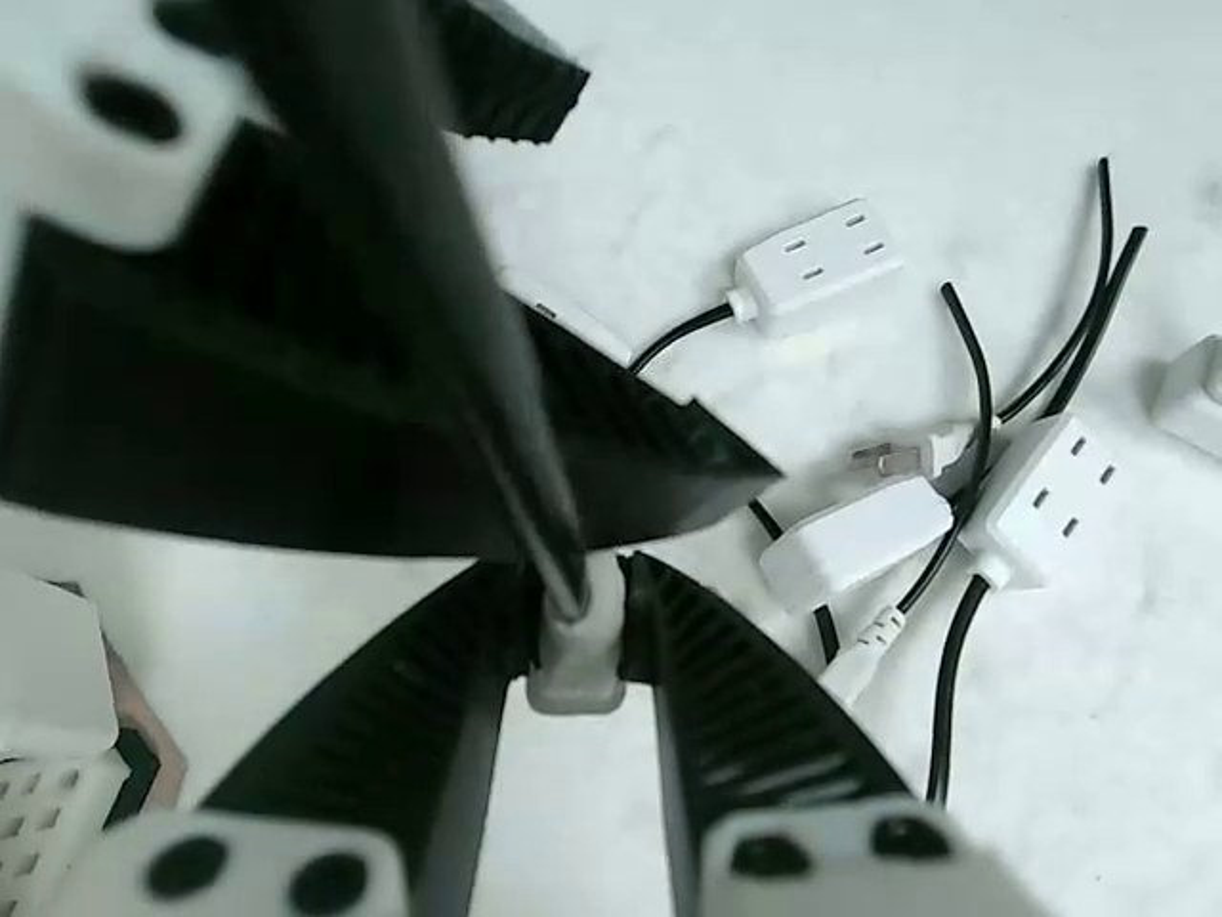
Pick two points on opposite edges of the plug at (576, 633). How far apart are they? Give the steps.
Physical size ≈ 1.1 cm
Endpoints: (541, 633), (621, 633)
Size in pixels = 621 − 541 = 80 px
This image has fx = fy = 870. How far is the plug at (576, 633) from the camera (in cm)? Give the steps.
Distance = focal length × physical size ÷ size in pixels = 870 × 1.1 ÷ 80 = 12.0 cm
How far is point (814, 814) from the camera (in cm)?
8.0
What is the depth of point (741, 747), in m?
0.09
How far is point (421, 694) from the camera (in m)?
0.10
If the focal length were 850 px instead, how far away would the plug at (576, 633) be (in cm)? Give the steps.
Distance = focal length × physical size ÷ size in pixels = 850 × 1.1 ÷ 80 = 11.7 cm
